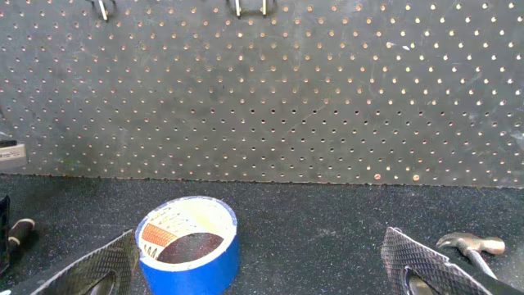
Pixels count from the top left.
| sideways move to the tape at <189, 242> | 8 cm left. |
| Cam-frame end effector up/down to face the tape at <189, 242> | Down. |
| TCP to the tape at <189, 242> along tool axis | 13 cm. |
